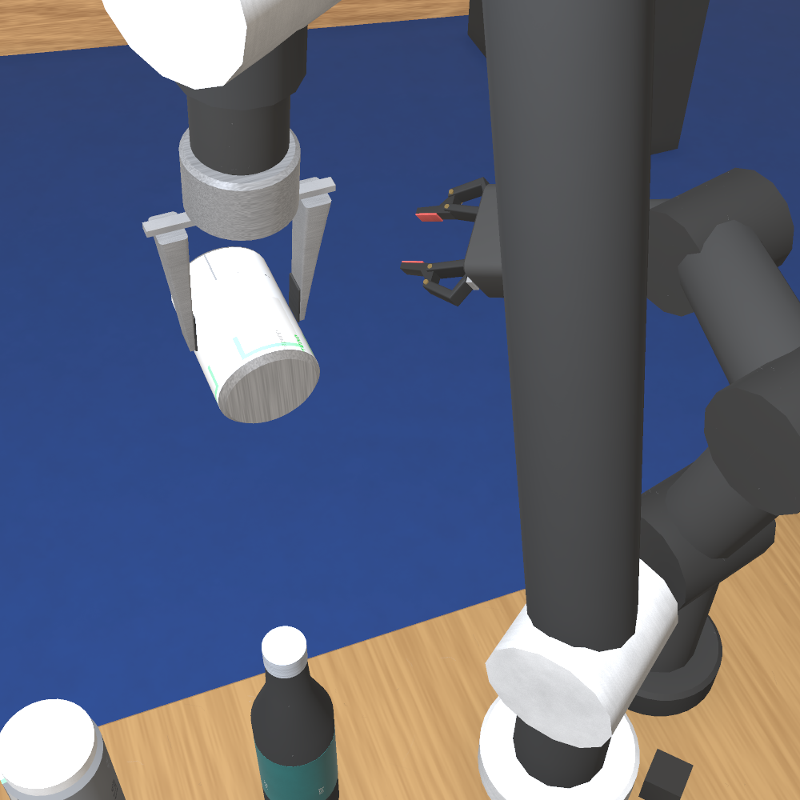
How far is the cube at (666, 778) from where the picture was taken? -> 944 millimetres
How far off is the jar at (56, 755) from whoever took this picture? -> 826 millimetres
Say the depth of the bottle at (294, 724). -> 830 millimetres
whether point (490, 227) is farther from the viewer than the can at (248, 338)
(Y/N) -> Y
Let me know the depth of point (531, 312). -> 608 millimetres
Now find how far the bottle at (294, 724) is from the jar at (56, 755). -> 166 millimetres
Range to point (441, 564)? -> 2002 millimetres
